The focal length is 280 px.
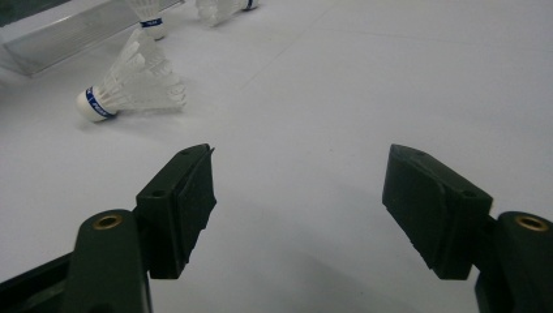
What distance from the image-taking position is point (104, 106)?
8.50 inches

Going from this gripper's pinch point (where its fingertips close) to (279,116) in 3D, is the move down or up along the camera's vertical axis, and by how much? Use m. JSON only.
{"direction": "up", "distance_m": 0.036}

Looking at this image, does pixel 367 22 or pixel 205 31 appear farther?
pixel 205 31

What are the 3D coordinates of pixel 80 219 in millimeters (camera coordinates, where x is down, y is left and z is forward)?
(36, 112, 162)

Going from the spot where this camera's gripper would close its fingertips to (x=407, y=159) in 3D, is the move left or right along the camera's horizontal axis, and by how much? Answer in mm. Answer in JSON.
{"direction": "right", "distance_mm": 32}

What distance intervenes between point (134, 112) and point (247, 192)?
0.450 feet

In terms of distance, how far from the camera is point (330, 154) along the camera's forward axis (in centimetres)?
17.6

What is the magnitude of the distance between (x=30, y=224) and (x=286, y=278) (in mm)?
153

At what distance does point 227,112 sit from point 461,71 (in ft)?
0.622

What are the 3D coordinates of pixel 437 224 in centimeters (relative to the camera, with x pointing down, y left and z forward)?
(1.8, -4.2, 7.3)

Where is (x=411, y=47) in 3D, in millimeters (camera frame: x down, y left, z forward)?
(-101, -126, 262)

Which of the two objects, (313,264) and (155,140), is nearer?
(313,264)

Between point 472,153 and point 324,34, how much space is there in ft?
0.648

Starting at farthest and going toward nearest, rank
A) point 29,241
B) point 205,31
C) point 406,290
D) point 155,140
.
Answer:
point 205,31, point 155,140, point 29,241, point 406,290

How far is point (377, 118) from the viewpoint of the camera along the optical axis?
0.642 feet

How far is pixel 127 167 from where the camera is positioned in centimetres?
18.9

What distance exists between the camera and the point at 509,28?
270 mm

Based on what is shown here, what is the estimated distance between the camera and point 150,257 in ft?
0.228

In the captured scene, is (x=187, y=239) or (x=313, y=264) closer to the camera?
(x=187, y=239)

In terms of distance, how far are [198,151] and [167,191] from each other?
0.085ft

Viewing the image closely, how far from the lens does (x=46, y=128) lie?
0.235 meters

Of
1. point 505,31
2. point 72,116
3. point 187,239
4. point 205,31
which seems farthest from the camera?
point 205,31

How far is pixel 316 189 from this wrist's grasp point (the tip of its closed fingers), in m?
0.049

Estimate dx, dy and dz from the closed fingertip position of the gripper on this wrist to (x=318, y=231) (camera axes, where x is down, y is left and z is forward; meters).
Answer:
(0.031, -0.012, 0.028)

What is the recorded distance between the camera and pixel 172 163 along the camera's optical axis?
0.084 meters

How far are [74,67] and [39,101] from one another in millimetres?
65

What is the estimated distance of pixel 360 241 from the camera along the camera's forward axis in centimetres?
13.4
